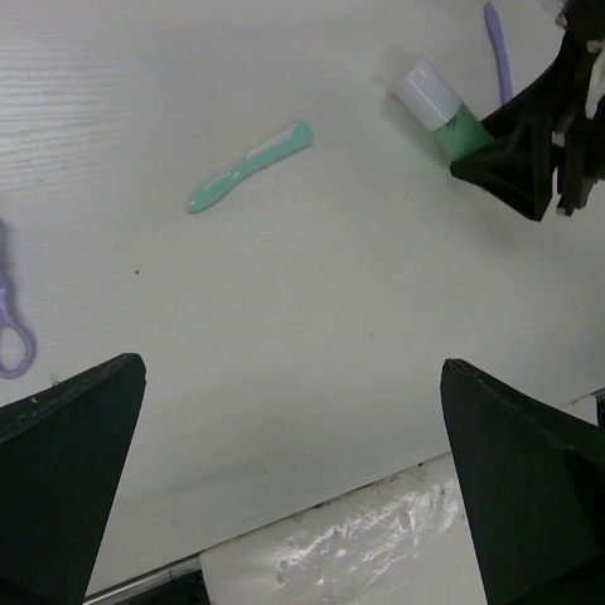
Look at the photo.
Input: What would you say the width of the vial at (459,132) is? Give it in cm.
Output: roughly 2.9 cm
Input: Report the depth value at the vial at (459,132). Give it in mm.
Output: Close to 364 mm.
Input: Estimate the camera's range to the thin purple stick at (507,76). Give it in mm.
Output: 415 mm or so.
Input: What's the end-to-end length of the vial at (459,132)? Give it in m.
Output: Somewhere around 0.074 m.
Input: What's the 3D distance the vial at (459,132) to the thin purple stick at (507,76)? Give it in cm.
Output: Estimated: 10.1 cm.
